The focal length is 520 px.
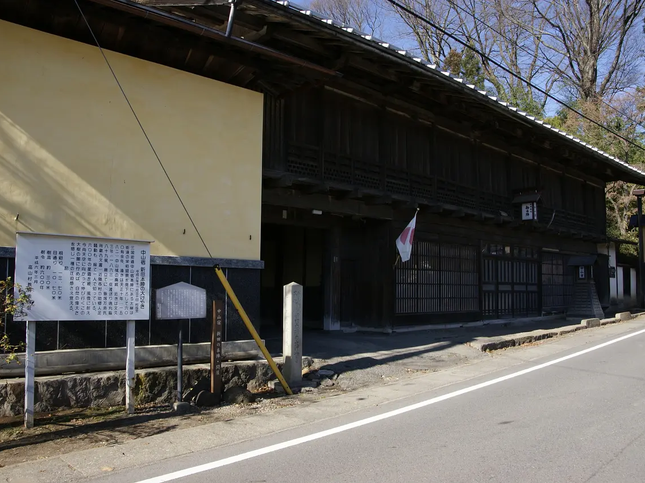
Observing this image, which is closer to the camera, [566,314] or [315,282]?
[315,282]

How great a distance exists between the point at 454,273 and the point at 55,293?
12.1 metres

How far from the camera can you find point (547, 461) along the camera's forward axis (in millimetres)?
4829

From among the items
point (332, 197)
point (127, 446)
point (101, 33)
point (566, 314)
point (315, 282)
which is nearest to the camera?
point (127, 446)

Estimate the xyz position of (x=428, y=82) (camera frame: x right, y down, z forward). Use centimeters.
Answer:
(260, -391, 1287)

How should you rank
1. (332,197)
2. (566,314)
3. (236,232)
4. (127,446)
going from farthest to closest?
(566,314), (332,197), (236,232), (127,446)

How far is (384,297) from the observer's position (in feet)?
44.9

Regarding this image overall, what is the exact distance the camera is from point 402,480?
4430 mm

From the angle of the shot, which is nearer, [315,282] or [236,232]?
[236,232]

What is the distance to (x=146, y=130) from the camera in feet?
26.9

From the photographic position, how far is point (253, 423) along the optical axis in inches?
259

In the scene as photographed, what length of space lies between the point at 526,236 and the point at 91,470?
17.6 m

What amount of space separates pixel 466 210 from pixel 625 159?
19.9 meters

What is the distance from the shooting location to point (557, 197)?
840 inches

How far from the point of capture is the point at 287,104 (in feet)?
36.4

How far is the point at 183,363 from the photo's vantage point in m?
8.23

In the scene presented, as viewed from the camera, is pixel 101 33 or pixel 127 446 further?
pixel 101 33

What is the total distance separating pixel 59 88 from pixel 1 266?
2625mm

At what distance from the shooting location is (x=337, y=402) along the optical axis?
7.66m

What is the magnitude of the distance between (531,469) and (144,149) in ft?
22.2

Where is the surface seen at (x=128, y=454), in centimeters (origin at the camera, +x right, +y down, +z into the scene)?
(-198, 218, 533)

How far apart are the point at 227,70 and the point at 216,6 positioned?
3.32 feet

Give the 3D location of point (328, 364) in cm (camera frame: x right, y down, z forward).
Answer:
(12, 229, 975)
